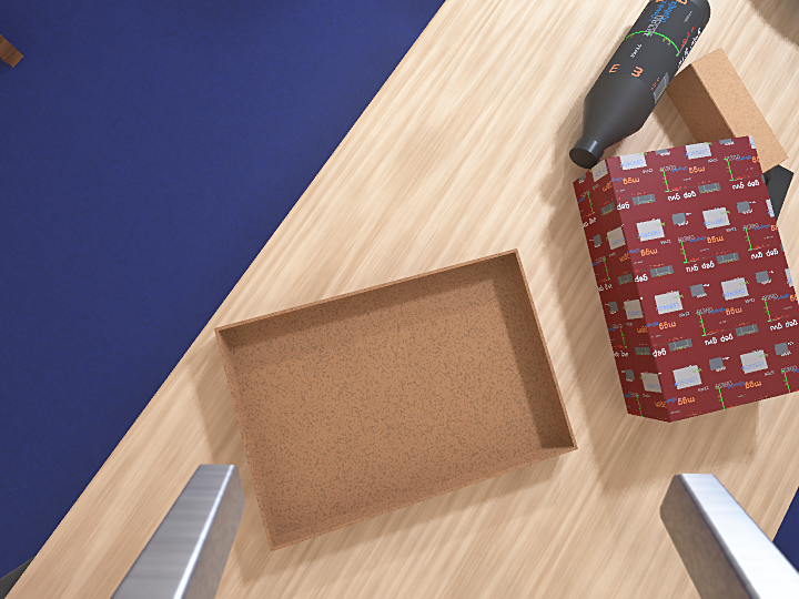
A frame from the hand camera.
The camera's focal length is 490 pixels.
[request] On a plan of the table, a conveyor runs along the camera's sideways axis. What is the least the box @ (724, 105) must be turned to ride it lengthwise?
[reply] Approximately 60°
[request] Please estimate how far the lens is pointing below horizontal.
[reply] Approximately 81°
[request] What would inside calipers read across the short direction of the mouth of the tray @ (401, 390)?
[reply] Approximately 19.1 cm
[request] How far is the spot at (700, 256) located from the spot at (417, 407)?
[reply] Approximately 29.8 cm
